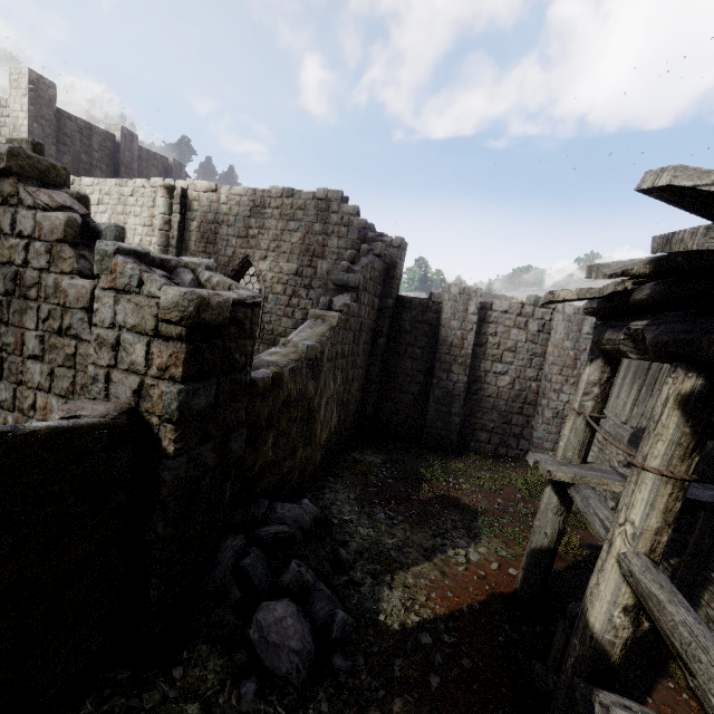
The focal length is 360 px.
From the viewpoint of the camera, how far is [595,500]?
174 inches

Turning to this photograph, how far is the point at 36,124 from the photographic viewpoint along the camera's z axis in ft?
59.7

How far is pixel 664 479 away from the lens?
3275 mm

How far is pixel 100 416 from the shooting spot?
358 centimetres

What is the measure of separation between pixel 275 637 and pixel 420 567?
3222 millimetres

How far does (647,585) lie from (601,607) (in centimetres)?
82

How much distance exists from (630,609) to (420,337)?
11122 millimetres

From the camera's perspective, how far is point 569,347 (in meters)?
13.4

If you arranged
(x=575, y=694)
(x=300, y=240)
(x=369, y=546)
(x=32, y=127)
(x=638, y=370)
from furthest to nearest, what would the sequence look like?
1. (x=32, y=127)
2. (x=300, y=240)
3. (x=638, y=370)
4. (x=369, y=546)
5. (x=575, y=694)

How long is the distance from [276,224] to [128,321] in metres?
11.4

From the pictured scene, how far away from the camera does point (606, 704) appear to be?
10.1ft

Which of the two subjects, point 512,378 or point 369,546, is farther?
point 512,378

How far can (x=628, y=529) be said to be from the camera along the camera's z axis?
11.3 feet

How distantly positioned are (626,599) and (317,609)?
378 cm

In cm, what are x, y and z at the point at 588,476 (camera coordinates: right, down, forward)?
(318, 165, 490)

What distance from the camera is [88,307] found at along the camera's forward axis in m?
4.56

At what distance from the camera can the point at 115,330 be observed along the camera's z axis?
4.04 m

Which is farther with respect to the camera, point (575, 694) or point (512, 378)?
point (512, 378)

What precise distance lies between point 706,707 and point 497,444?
1279 cm

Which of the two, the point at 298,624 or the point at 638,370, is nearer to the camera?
the point at 298,624

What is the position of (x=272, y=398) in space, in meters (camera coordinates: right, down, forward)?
(-1.55, 0.77, 6.57)

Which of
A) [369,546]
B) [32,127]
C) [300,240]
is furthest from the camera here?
[32,127]

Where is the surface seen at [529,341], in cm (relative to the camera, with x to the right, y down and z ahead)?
(669, -58, 1385)
